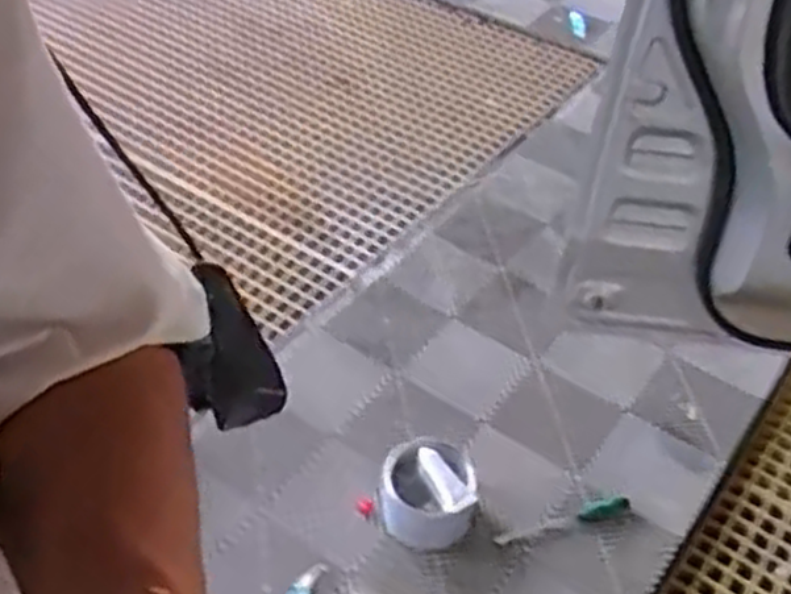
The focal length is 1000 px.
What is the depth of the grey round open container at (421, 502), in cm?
163.9
